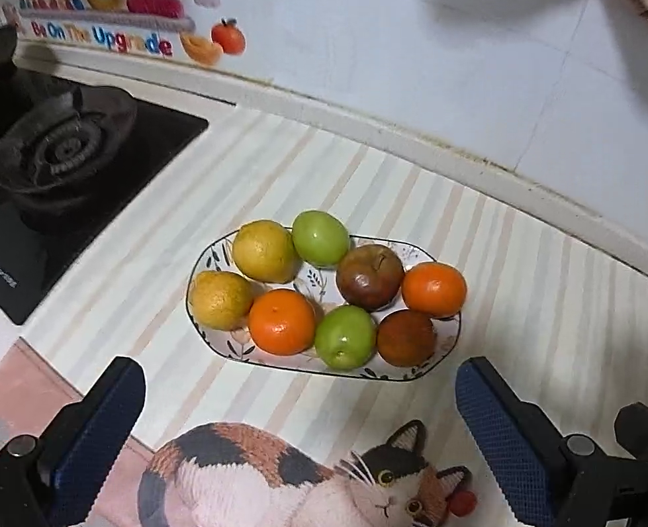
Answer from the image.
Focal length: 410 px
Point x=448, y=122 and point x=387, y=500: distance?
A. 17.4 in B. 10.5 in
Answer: A
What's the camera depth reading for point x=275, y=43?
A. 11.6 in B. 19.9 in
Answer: B
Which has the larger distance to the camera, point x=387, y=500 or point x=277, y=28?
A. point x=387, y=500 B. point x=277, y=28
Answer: B
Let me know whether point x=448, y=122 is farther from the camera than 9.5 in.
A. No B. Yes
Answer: B
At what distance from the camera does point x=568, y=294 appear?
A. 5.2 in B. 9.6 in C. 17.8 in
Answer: C
